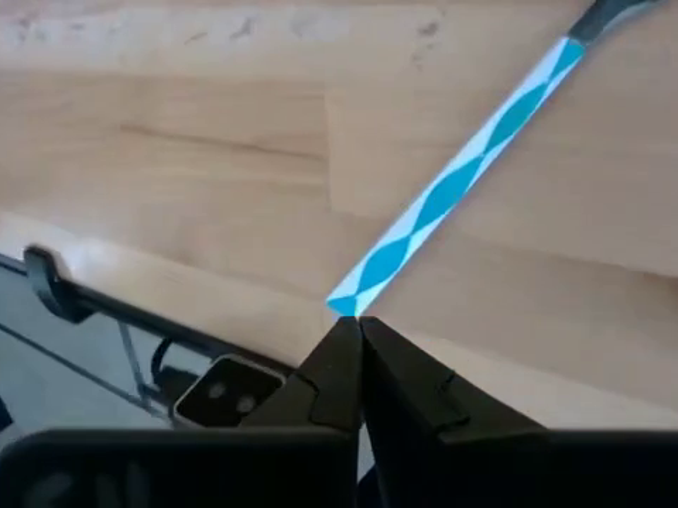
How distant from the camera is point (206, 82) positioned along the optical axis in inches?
6.82

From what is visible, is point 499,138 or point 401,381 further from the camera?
point 499,138

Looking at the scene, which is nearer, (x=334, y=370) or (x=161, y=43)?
(x=334, y=370)

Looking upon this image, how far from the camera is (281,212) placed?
187 mm

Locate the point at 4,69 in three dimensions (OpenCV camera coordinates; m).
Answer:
(-0.175, -0.096, 0.226)

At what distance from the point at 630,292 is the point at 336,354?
105 millimetres

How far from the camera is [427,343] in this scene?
18.5 cm

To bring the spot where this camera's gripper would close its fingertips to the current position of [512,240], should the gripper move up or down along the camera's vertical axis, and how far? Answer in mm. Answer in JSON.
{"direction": "up", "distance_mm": 23}

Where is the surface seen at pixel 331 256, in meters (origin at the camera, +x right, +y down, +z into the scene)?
(-0.004, 0.001, 0.186)

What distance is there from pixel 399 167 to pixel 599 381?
10.0 centimetres

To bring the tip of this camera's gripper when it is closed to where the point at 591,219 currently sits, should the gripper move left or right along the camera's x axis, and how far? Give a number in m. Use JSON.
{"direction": "right", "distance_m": 0.069}

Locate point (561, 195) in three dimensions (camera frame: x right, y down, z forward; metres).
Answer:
(0.064, -0.017, 0.136)

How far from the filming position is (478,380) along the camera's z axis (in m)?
0.182

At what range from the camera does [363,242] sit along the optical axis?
175mm

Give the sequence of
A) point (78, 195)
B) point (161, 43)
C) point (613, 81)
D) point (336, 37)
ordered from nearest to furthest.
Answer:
point (613, 81), point (336, 37), point (161, 43), point (78, 195)

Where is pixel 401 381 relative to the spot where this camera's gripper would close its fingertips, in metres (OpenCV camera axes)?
(0.006, 0.001, -0.037)

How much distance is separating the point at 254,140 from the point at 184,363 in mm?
139

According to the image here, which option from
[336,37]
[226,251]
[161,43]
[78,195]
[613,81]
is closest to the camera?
[613,81]

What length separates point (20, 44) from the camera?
21.2 cm

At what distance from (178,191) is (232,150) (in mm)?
43

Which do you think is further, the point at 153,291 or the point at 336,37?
the point at 153,291

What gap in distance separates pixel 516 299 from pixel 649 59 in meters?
0.078

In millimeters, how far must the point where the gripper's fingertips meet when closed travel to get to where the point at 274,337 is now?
126

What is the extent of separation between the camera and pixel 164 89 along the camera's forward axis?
0.184 meters

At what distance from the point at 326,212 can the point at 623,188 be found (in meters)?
0.095

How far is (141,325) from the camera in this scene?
28.5 centimetres

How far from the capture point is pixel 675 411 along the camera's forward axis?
0.499ft
